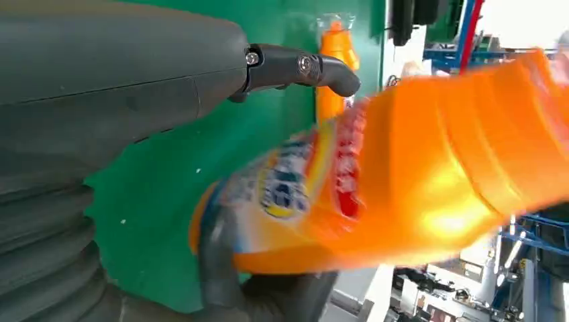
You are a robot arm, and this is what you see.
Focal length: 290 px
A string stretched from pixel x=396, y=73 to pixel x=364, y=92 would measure 28.5 cm.
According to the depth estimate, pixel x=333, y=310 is 146.3 cm from the camera.
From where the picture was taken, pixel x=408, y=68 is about 103.8 cm away.
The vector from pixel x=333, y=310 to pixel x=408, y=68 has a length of 119.7 cm.
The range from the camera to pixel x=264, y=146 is 44.7 cm.
